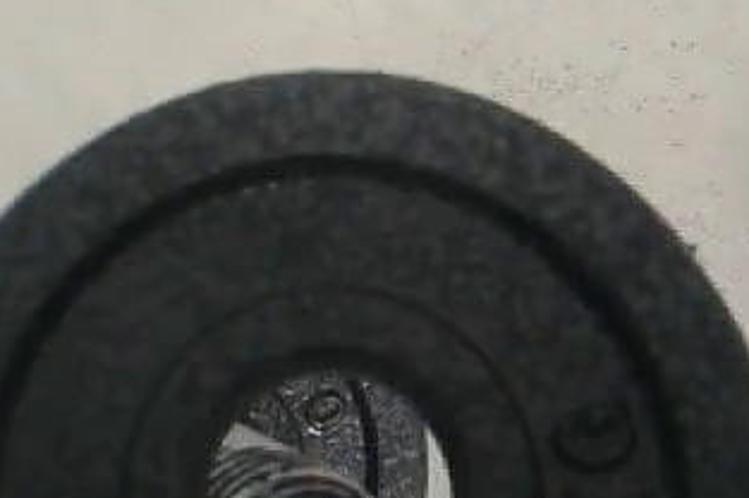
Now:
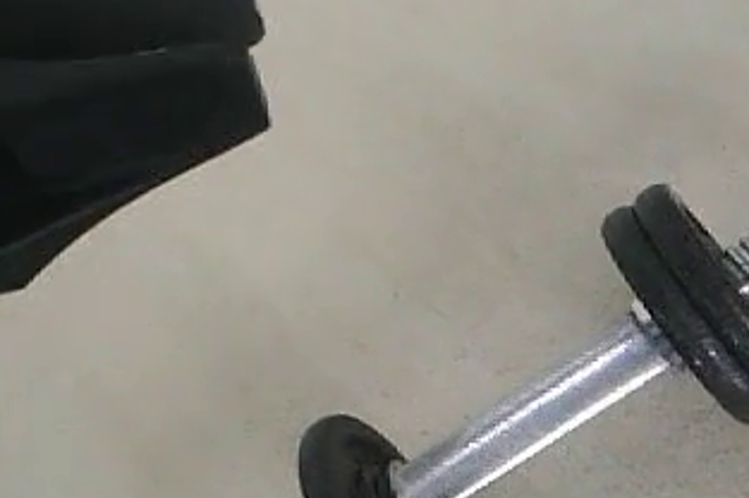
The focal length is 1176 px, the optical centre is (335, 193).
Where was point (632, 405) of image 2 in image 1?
hidden
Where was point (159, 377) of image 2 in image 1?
hidden
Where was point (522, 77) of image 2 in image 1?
out of view
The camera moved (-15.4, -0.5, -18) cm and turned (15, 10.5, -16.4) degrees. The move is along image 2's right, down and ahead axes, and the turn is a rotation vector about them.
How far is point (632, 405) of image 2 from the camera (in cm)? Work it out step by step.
Same point in image 1: hidden, so can't triangulate
Estimated depth ≈ 50.7 cm
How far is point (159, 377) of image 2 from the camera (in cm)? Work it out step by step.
Same point in image 1: hidden, so can't triangulate
Estimated depth ≈ 69.0 cm
